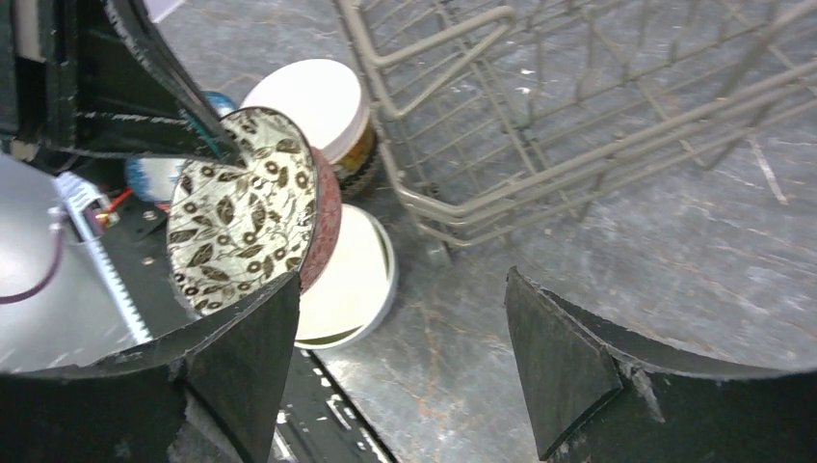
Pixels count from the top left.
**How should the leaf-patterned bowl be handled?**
Grip it firmly by the rim and lower it gently so it doesn't slip or knock into the rack.

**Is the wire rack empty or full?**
Empty

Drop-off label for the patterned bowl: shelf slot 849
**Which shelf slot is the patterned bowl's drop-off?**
The patterned bowl goes in shelf slot 849.

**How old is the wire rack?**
Can't tell from the photo.

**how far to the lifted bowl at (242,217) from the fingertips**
16.1 cm

